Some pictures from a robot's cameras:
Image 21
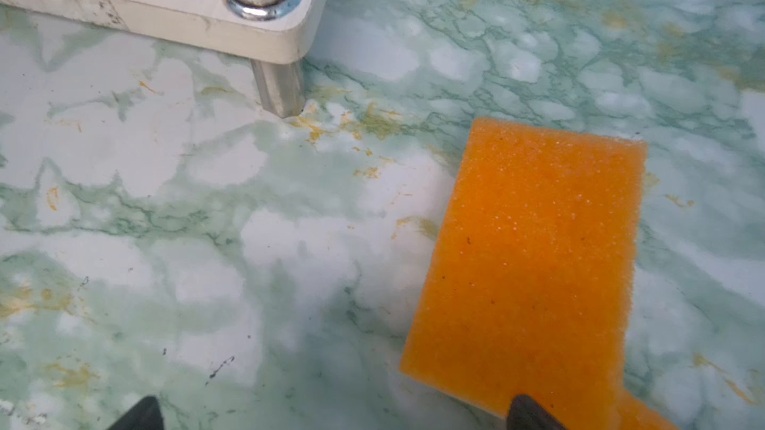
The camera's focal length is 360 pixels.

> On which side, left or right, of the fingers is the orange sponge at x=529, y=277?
Right
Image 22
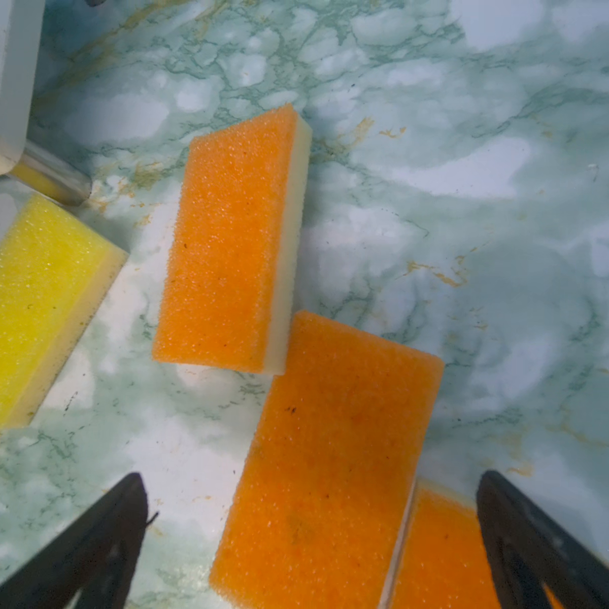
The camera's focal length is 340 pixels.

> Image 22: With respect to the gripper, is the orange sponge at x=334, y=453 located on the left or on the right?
Right
